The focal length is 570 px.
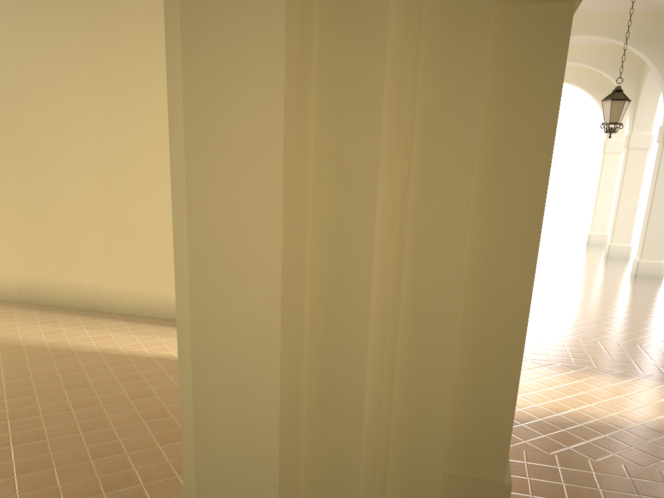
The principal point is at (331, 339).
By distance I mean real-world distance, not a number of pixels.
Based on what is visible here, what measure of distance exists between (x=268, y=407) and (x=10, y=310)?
30.8 ft

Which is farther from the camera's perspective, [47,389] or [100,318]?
[100,318]

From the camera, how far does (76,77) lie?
8903 mm

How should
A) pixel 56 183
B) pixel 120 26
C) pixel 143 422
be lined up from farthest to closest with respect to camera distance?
1. pixel 56 183
2. pixel 120 26
3. pixel 143 422

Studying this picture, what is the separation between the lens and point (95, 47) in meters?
8.70

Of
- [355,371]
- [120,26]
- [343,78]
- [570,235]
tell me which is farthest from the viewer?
[570,235]

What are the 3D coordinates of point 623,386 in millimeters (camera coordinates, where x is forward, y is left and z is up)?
(7459, -3828, -611)

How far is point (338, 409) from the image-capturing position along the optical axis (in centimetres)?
242

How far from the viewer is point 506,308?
3855 mm

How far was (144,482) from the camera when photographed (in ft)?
15.6

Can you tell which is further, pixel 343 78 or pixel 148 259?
pixel 148 259

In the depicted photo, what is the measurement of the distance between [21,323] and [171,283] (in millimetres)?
2423

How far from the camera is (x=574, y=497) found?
482 cm

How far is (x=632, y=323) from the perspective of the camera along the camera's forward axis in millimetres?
10686

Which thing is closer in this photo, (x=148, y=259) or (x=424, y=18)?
(x=424, y=18)

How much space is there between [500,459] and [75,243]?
8.32 metres

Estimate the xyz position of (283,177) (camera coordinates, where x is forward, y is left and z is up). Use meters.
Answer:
(1.85, 0.16, 0.53)

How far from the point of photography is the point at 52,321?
922 cm

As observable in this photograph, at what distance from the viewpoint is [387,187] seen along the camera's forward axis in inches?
92.4

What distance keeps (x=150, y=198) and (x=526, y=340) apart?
6554 millimetres

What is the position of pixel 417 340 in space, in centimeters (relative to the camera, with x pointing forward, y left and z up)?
(304, -46, -1)

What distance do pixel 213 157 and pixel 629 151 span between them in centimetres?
2025

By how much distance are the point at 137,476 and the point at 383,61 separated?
4023mm
